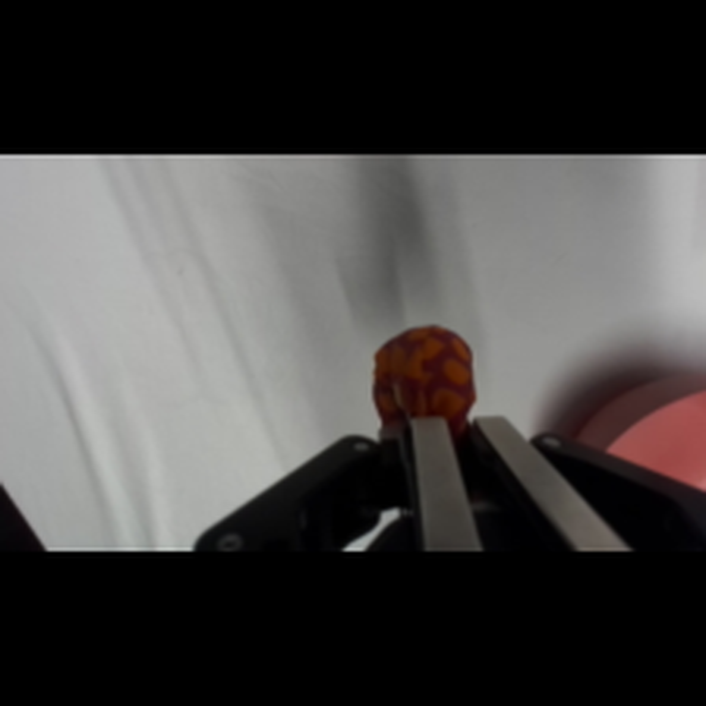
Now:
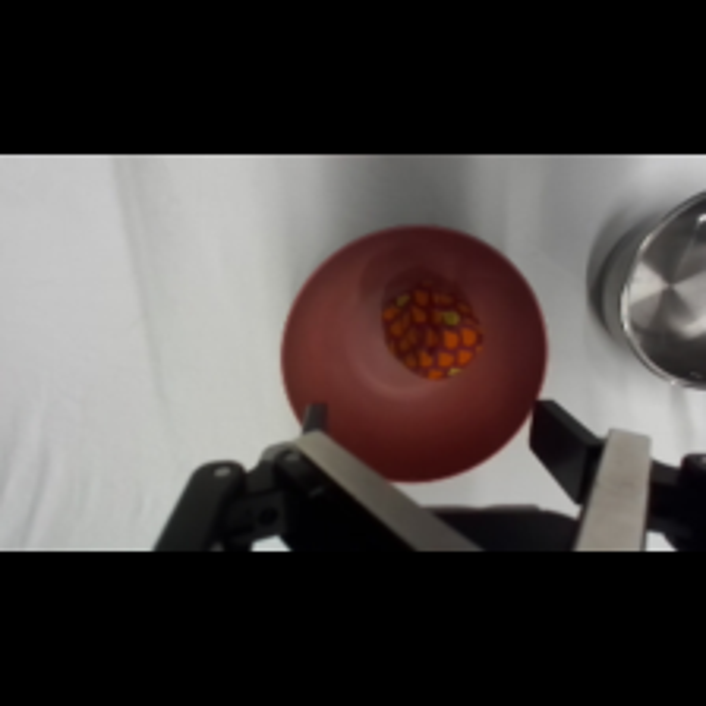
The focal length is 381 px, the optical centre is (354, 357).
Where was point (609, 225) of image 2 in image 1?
out of view
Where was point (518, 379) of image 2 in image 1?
out of view
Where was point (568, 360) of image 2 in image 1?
out of view
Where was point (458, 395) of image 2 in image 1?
out of view
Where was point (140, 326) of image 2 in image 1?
hidden
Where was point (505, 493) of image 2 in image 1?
out of view
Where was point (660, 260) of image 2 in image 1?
out of view
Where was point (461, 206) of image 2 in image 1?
out of view
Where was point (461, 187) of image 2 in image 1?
out of view
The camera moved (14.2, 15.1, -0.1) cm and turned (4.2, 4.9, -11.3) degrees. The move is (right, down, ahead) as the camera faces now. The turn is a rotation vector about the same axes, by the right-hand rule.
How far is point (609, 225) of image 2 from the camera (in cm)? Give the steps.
Match in image 1: out of view, so can't triangulate
Estimated depth ≈ 28.1 cm
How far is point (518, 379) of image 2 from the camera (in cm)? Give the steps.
Match in image 1: out of view, so can't triangulate
Estimated depth ≈ 26.8 cm
